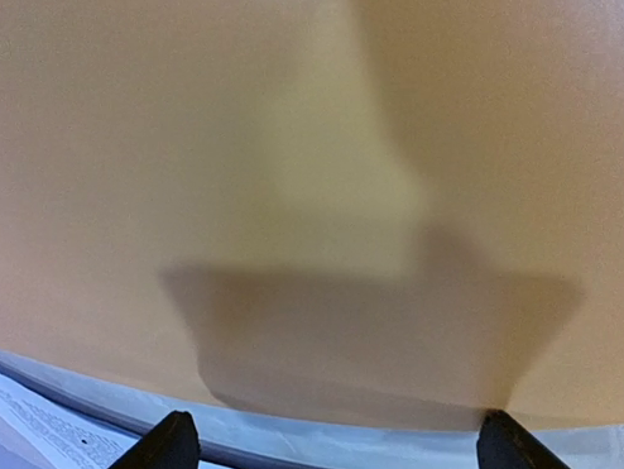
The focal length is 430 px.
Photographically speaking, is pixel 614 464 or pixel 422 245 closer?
pixel 422 245

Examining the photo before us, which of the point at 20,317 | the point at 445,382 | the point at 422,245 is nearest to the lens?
the point at 422,245

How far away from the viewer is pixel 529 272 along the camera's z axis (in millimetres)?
64

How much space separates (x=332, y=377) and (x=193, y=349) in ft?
0.113

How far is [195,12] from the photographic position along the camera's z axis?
0.049 m

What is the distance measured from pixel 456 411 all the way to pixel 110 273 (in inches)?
3.44

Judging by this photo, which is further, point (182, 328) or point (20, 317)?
point (20, 317)

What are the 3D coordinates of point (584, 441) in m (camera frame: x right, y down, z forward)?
(0.077, 0.061, 0.097)

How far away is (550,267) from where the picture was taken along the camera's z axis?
0.204 ft

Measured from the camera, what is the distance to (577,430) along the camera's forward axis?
0.093 metres

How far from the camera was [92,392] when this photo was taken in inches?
5.66

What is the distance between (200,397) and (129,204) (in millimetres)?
69

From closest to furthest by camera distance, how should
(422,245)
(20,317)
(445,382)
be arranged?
(422,245)
(445,382)
(20,317)

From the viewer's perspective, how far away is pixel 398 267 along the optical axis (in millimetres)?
69

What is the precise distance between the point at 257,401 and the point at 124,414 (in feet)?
0.244

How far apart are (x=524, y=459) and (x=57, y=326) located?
130 mm

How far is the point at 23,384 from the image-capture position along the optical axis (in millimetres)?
155

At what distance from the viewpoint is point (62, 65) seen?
0.190 ft

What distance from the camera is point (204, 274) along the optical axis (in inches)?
3.20

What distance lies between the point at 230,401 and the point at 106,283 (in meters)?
0.049

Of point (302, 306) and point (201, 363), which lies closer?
point (302, 306)

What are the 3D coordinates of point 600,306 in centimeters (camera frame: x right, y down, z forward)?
(5.2, 1.4, 6.5)

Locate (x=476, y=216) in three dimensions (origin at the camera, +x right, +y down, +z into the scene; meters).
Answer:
(0.024, -0.002, 0.059)
